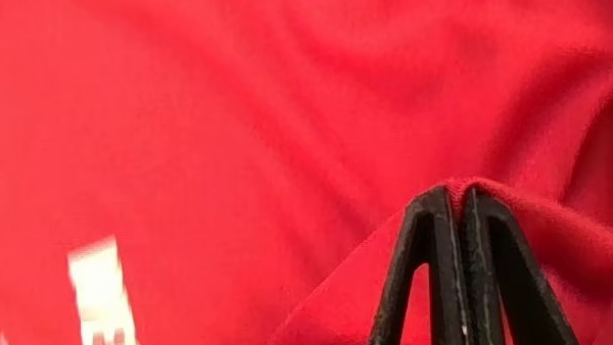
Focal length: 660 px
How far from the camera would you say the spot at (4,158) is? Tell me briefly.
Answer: Its depth is about 273 mm.
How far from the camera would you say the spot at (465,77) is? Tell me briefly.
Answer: Its depth is about 192 mm.
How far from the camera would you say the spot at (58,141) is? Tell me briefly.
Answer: Its depth is about 260 mm.
